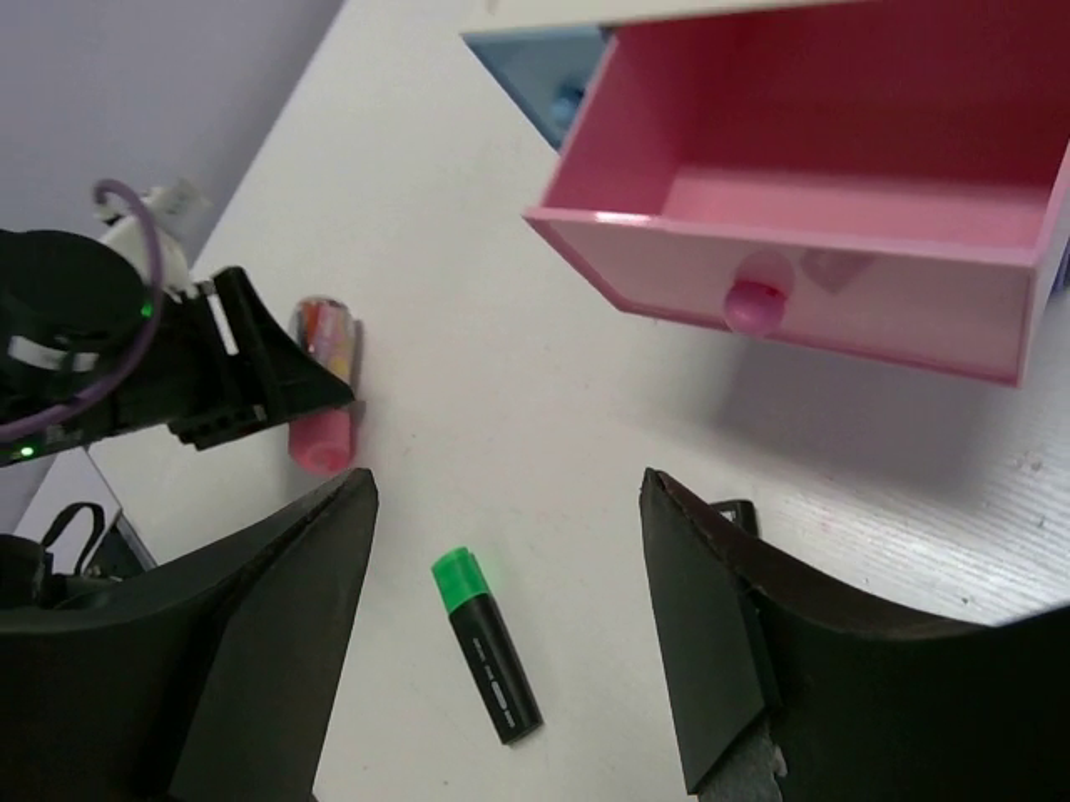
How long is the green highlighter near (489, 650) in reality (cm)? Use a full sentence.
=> The longest visible dimension of the green highlighter near (489, 650) is 10 cm.
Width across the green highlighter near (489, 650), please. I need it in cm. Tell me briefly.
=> For the green highlighter near (489, 650), the width is 3 cm.
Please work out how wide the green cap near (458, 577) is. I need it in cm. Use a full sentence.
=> The span of the green cap near (458, 577) from edge to edge is 3 cm.
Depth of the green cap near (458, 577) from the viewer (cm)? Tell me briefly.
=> The green cap near (458, 577) sits 37 cm from the camera.
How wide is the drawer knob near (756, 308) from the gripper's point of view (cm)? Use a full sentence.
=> A gripper closing on the drawer knob near (756, 308) needs an opening of about 2 cm.
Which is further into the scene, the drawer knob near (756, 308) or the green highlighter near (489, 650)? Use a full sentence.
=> Of the drawer knob near (756, 308) and the green highlighter near (489, 650), the more distant from the viewpoint is the green highlighter.
